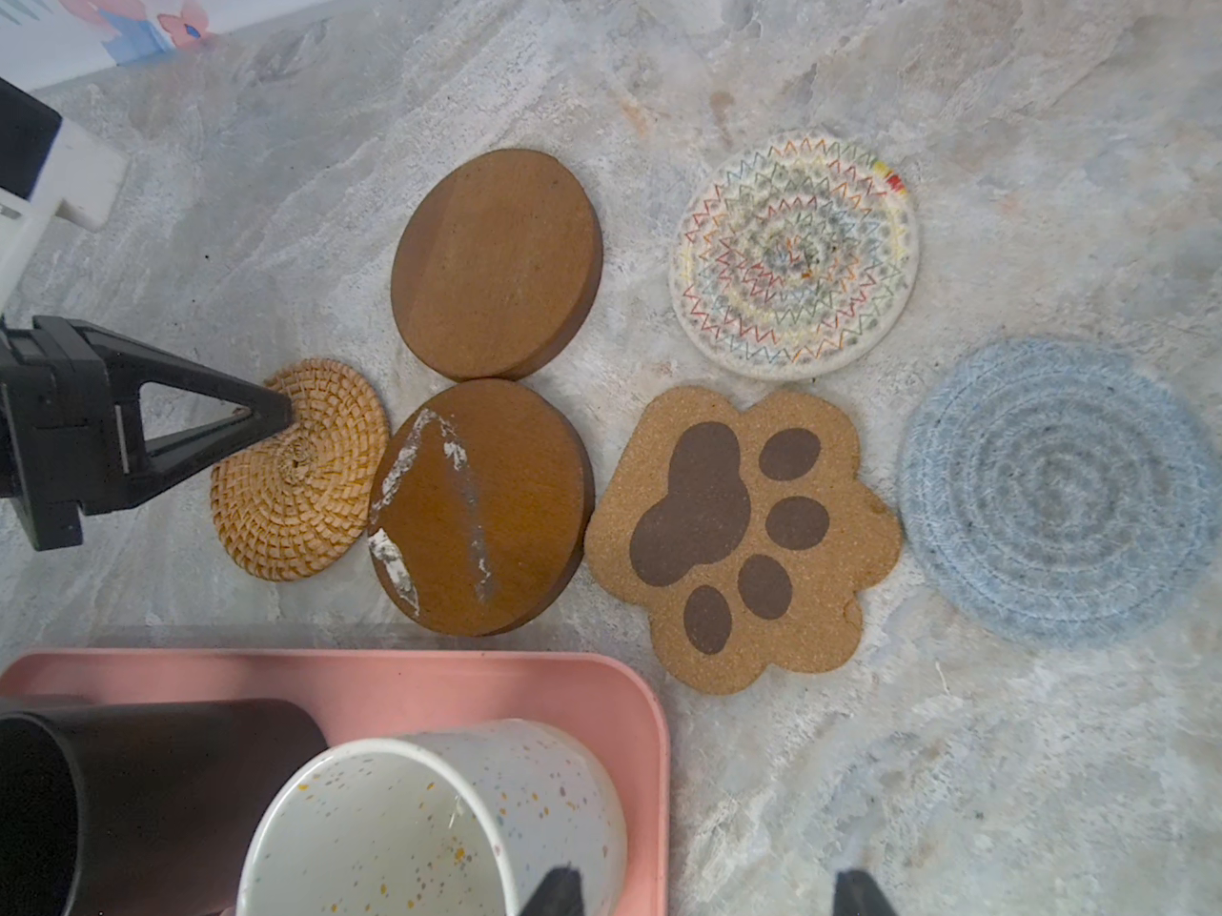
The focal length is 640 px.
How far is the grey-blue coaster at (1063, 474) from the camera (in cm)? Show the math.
True span ~ 10.2 cm
Edges: (956, 605), (1159, 383)
Span in pixels = sqrt((1159 - 956)**2 + (605 - 383)**2) = 301 px
Depth = focal length * true span / span in pixels = 640 * 10.2 / 301 = 21.7 cm
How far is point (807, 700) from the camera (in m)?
0.245
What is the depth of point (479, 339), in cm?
29.9
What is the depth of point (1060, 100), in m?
0.256
